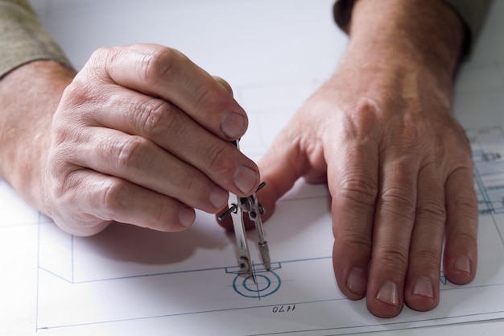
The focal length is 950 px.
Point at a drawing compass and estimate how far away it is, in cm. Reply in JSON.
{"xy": [240, 230], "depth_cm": 51.2}
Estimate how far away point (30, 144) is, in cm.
55.2
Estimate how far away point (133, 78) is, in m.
0.484
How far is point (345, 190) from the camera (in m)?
0.535
